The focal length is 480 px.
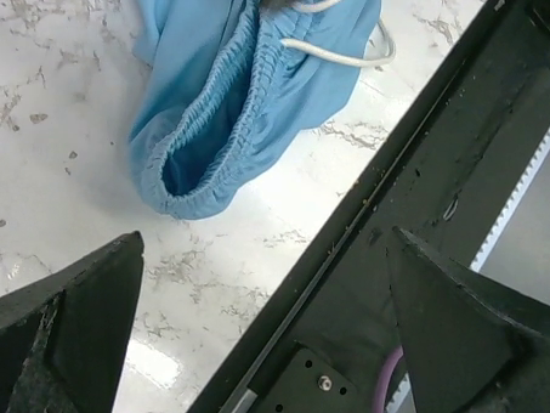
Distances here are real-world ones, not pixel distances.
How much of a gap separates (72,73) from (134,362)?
210 mm

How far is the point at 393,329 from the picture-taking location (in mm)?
420

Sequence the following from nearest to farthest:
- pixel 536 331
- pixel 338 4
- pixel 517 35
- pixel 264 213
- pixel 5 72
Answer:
pixel 536 331 < pixel 5 72 < pixel 338 4 < pixel 264 213 < pixel 517 35

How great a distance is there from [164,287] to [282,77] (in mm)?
176

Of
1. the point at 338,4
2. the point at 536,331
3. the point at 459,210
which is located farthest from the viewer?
the point at 459,210

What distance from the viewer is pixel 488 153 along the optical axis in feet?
1.521

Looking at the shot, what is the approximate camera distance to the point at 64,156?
0.326m

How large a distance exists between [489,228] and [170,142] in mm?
333

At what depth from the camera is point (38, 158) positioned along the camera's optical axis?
320 millimetres

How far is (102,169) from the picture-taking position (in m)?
0.336

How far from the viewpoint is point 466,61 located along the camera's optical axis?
0.467 metres

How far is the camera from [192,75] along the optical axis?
32.0 cm

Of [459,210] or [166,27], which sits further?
[459,210]

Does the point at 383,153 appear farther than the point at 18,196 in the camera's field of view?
Yes

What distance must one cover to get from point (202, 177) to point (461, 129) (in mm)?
281

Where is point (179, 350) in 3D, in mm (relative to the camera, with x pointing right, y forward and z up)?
(-71, 356, -106)

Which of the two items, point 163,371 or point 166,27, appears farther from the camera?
point 163,371

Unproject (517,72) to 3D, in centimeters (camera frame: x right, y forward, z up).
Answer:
(24.9, 48.1, 13.8)

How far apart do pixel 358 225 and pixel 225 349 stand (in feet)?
0.500

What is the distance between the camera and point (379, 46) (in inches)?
16.65

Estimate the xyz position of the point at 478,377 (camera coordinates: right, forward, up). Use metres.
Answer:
(0.036, 0.086, -0.030)

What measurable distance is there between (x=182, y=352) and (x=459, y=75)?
35.9 cm

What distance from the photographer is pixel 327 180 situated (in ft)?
1.320
